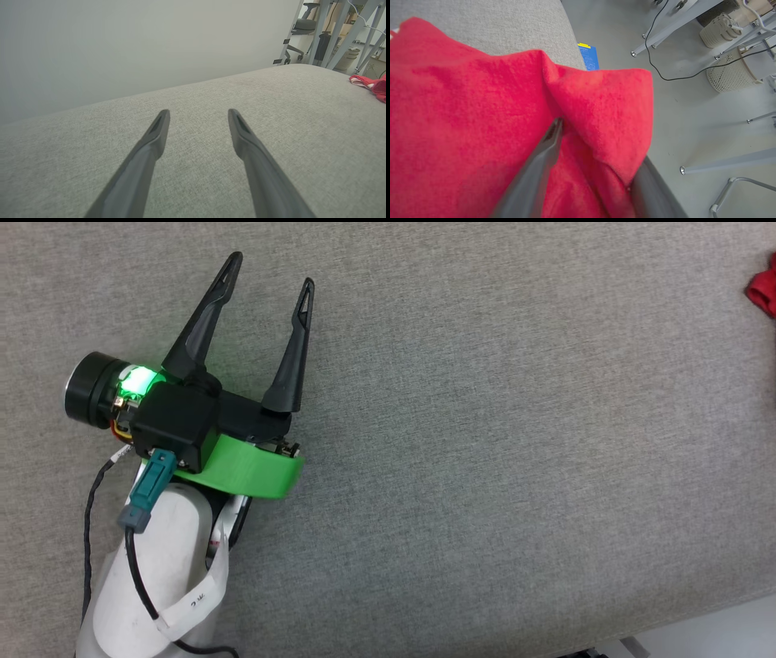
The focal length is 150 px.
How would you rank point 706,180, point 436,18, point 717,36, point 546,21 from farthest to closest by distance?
point 717,36, point 706,180, point 546,21, point 436,18

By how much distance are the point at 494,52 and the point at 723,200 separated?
1.25 meters

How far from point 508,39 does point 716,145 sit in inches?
54.34

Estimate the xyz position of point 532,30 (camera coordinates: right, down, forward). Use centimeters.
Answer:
(-6.3, -9.6, 18.4)

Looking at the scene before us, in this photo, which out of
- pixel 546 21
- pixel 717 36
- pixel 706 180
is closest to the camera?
pixel 546 21

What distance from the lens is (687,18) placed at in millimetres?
641

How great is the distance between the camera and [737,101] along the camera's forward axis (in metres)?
1.31

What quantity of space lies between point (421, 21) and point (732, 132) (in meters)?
1.69

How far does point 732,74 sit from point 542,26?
5.469 feet

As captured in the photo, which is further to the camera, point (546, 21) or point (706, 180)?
point (706, 180)

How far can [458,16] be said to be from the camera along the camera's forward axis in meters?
0.14

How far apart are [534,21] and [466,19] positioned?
76mm

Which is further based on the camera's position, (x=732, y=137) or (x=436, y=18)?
(x=732, y=137)

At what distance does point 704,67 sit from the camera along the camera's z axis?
1.37 m

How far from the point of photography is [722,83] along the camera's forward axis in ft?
4.23

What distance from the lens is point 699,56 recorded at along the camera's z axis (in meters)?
1.39

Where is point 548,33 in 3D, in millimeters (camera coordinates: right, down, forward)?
(-45, -100, 198)

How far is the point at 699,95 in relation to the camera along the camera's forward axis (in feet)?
3.75

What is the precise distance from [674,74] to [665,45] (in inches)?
10.41

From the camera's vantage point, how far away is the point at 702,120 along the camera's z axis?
1.03 metres

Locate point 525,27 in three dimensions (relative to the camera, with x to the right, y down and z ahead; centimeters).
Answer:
(-6.9, -10.0, 18.1)

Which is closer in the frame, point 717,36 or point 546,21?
point 546,21

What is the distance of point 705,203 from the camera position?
2.565 ft
